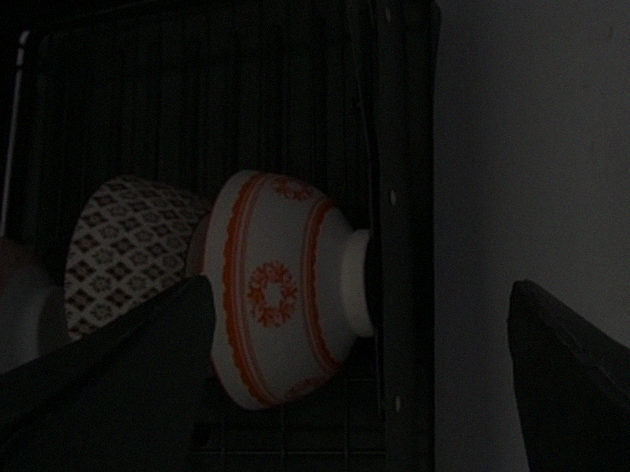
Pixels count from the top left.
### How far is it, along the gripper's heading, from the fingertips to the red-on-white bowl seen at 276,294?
0.080 metres

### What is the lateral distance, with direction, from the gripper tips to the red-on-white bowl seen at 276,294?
0.038 metres left

